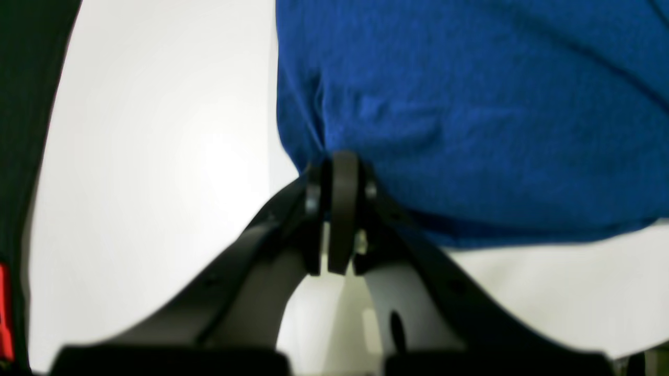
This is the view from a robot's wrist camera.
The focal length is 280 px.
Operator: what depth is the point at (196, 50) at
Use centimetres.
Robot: 19.0 centimetres, roughly.
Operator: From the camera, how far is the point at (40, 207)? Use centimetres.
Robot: The depth is 16.8 centimetres.
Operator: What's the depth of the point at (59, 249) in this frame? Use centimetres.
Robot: Around 16.7 centimetres.
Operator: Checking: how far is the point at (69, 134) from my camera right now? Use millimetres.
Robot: Depth: 175 millimetres.
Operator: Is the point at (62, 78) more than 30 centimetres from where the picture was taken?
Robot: No.
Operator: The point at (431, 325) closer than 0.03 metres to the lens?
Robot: No.
